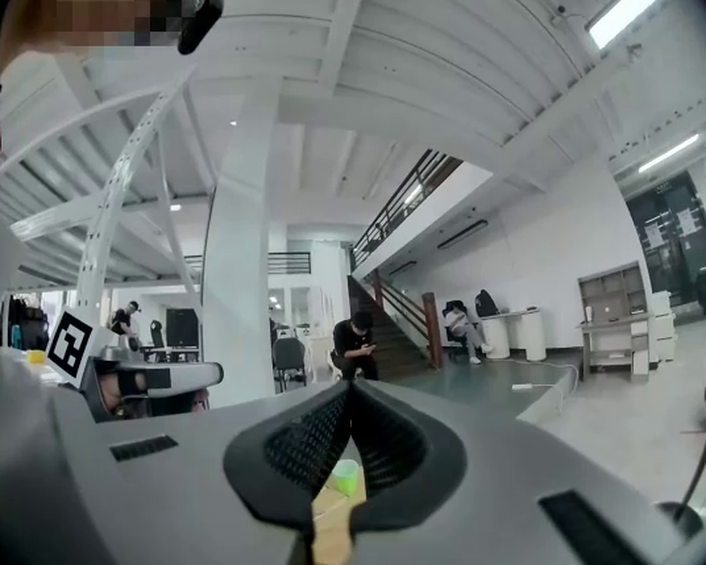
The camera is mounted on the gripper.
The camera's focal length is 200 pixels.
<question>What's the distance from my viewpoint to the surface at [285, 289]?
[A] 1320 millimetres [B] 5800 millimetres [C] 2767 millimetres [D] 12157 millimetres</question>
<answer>[B] 5800 millimetres</answer>
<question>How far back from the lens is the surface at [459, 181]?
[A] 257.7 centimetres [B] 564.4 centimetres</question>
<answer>[A] 257.7 centimetres</answer>
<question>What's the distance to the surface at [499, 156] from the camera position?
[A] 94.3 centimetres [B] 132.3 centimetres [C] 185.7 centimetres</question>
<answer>[C] 185.7 centimetres</answer>
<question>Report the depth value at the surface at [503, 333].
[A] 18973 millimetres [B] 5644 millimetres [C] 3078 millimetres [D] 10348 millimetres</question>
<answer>[C] 3078 millimetres</answer>
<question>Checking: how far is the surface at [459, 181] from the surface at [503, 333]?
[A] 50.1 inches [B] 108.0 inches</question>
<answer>[B] 108.0 inches</answer>
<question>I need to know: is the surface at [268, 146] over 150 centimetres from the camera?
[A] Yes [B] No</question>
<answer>[B] No</answer>
